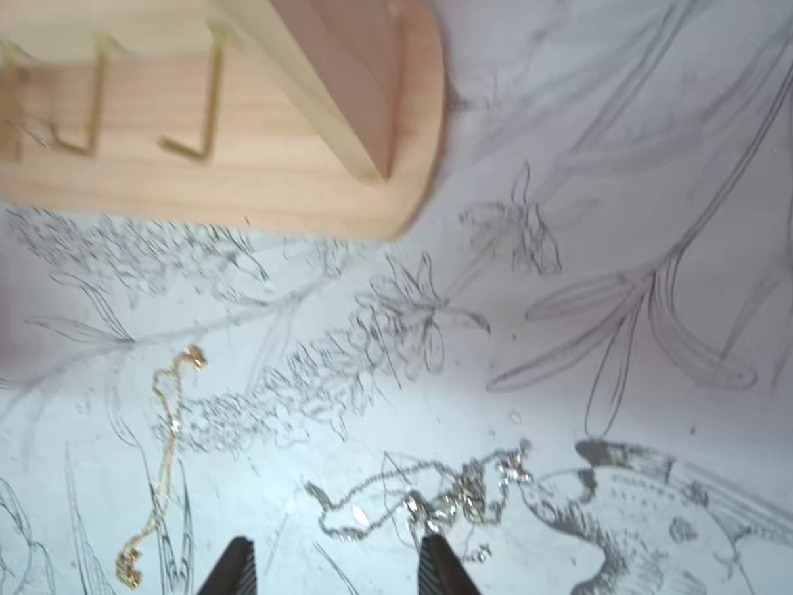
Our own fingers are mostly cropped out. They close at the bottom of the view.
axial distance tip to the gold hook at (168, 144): 6.1 inches.
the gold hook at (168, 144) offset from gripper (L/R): 3.1 inches left.
